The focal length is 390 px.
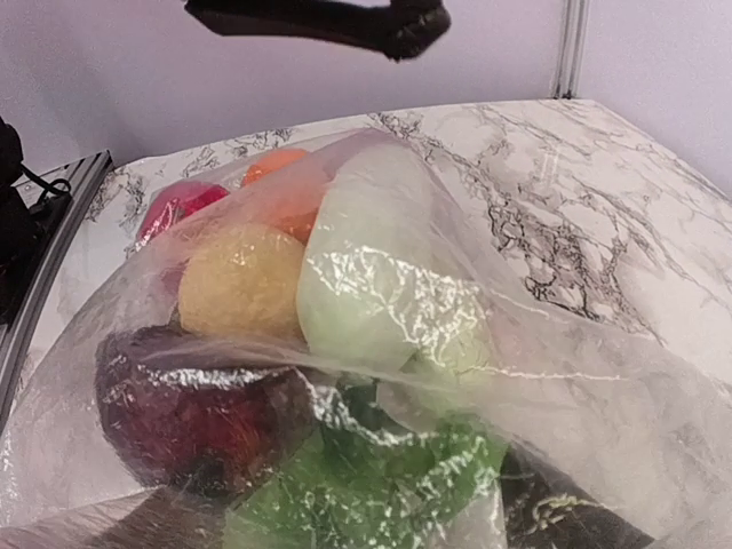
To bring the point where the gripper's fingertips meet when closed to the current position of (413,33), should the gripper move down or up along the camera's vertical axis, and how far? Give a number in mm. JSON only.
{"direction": "up", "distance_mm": 117}

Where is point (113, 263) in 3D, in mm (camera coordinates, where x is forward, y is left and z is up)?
(287, 202, 6)

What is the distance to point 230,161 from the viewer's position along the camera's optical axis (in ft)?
1.294

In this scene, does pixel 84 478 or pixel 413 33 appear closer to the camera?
pixel 413 33

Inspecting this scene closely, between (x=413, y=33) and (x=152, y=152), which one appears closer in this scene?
(x=413, y=33)

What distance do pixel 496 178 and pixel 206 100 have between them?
37.3 cm

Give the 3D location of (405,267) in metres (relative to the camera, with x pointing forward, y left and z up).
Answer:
(0.143, -0.018, 0.002)

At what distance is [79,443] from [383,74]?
0.530 m

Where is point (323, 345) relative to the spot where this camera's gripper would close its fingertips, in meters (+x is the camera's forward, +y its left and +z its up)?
(0.051, 0.014, 0.024)

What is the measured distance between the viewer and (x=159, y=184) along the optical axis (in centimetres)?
37.7

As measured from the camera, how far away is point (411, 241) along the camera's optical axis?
0.150 metres

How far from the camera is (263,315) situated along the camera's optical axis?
16.3 cm

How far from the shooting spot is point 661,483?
13.7cm

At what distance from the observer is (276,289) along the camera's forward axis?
0.545 feet

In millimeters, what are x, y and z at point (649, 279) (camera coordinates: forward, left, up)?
(234, -214, -6)

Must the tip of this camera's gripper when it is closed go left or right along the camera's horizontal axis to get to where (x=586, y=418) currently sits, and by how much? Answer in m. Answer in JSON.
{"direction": "right", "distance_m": 0.118}

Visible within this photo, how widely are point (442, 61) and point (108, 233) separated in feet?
1.577

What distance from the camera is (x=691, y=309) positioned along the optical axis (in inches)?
8.28

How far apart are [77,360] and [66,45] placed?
1.412ft

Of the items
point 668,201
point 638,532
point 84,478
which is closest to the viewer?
point 638,532

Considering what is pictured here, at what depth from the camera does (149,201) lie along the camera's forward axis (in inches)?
13.90

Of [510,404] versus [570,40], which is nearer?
[510,404]

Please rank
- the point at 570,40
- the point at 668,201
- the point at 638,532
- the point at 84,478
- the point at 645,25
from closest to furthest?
the point at 638,532, the point at 84,478, the point at 668,201, the point at 645,25, the point at 570,40

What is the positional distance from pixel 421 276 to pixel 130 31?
19.16 inches

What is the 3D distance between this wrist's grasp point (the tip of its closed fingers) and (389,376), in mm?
53

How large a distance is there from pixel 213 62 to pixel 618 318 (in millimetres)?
504

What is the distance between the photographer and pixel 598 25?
44.5cm
